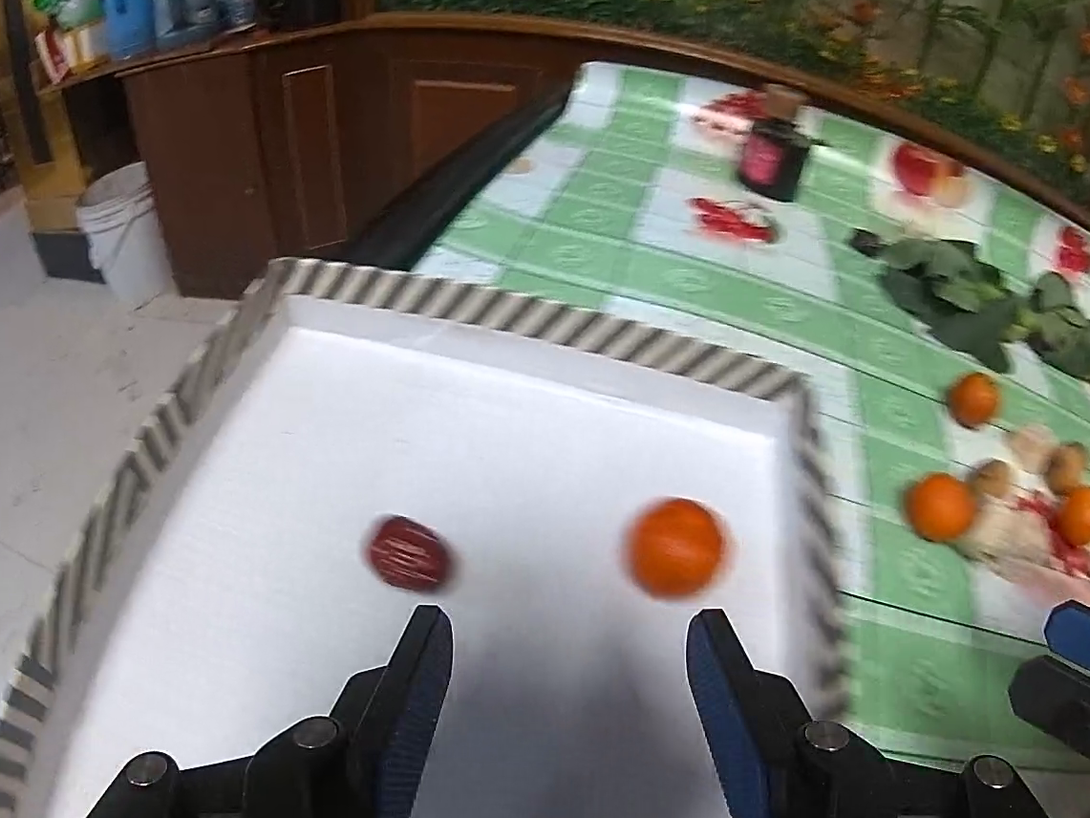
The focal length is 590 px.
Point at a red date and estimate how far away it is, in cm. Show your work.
Position in the image: (410, 553)
Edge pixels: (368, 536), (452, 578)
Apparent span = sqrt((452 - 368)**2 + (578 - 536)**2) = 94 px
Physical span ~ 2.9 cm
Distance from the camera = focal length * physical span / apparent span = 590 * 2.9 / 94 = 18.2 cm
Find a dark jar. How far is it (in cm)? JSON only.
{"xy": [776, 157], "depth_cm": 39.0}
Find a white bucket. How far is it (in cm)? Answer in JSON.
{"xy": [121, 243], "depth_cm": 122.7}
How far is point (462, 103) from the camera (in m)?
1.091
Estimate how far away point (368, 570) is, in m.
0.182
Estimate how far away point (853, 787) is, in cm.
6.5
